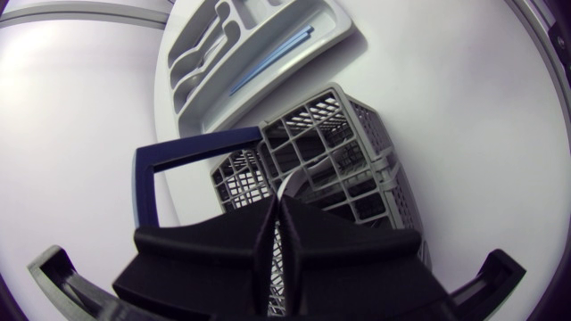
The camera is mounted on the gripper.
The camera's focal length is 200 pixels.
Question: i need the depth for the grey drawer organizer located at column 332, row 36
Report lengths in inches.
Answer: 7.3

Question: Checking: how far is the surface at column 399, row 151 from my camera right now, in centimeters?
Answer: 18.6

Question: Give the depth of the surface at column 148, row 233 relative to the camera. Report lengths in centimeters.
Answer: 3.8

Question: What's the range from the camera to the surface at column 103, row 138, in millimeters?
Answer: 493

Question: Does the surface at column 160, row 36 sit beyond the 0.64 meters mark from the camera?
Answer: Yes

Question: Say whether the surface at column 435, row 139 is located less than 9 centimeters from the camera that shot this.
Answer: No

